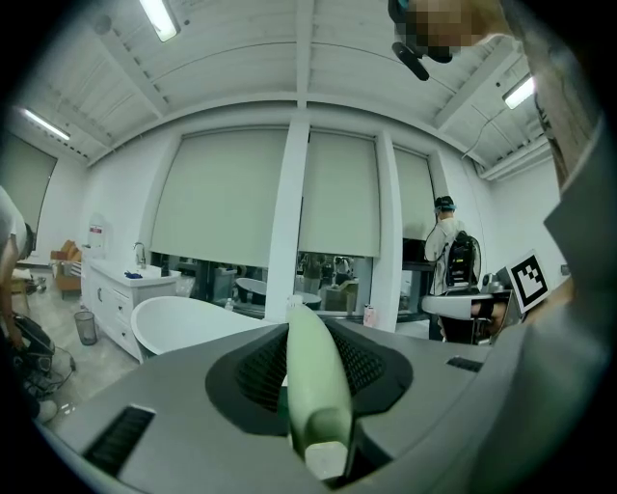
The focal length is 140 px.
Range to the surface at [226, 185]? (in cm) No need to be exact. Its depth is about 131 centimetres.
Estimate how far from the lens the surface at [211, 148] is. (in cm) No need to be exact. Roughly 136 centimetres.
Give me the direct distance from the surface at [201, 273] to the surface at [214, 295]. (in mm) About 298 millimetres.
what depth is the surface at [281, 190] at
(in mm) That's 1163 millimetres.
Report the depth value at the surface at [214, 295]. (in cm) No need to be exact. It's roughly 142 centimetres from the lens.
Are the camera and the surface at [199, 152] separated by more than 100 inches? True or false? false
